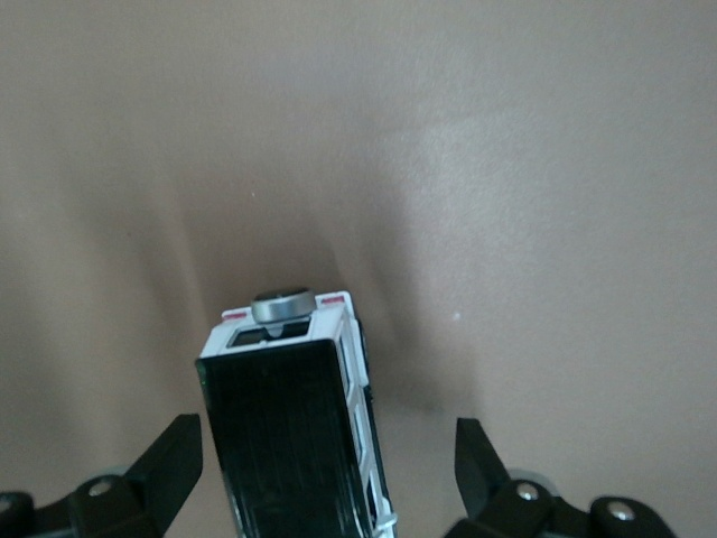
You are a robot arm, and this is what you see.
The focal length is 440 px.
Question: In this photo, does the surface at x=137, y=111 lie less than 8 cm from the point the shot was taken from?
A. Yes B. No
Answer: B

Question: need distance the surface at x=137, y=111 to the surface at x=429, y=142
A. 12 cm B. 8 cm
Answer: A

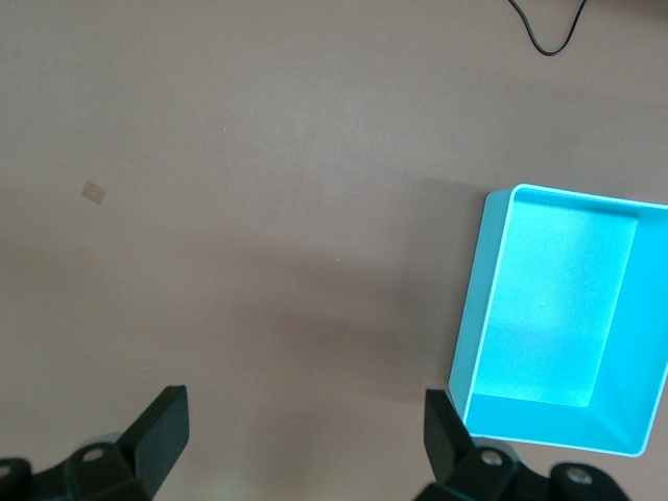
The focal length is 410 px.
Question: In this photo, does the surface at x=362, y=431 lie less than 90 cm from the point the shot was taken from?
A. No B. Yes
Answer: B

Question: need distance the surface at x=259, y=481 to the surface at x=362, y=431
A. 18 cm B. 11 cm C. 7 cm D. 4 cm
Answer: A

